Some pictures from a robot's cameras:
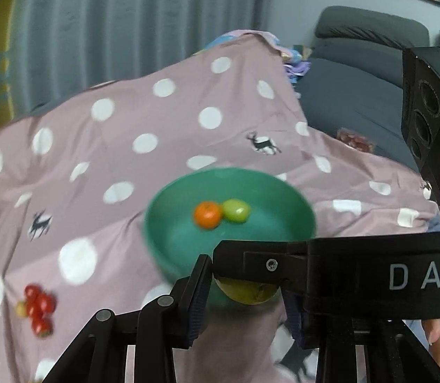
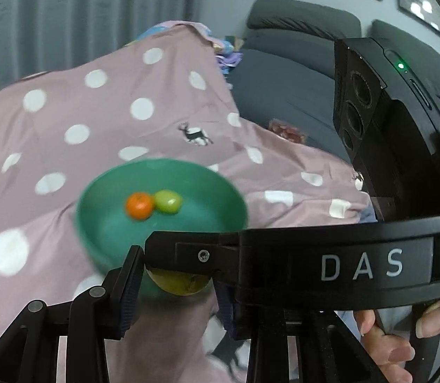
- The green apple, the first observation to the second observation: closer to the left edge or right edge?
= left edge
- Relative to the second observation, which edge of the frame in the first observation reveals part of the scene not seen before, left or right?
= left
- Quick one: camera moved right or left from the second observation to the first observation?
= left
